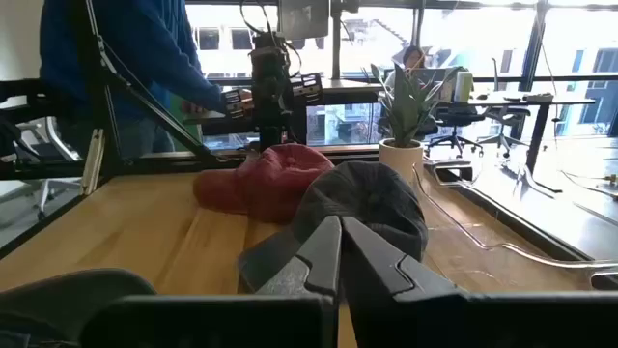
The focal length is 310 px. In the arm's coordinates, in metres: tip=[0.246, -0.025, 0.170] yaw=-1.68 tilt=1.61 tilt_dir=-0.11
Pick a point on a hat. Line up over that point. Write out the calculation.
Hat: at (258, 189)
Going straight down, the gripper lands: below the image
Offset right in the image ~ -0.100 m
Offset up in the image ~ 0.374 m
Image right, in the arm's axes = (cos(yaw), sin(yaw)) = (cos(-1.68), sin(-1.68)) = (-0.109, -0.994)
Image up, in the arm's axes = (-sin(yaw), cos(yaw)) = (0.994, -0.109)
Move = offset right * image right + offset up * image up = -0.100 * (-0.109, -0.994) + 0.374 * (0.994, -0.109) = (0.383, 0.059) m
Target = tip + move = (0.246, -0.025) + (0.383, 0.059) = (0.629, 0.034) m
Distance to move = sqrt(0.383**2 + 0.059**2) = 0.388 m
Already lined up (within 0.02 m)? 0.388 >= 0.02, so no
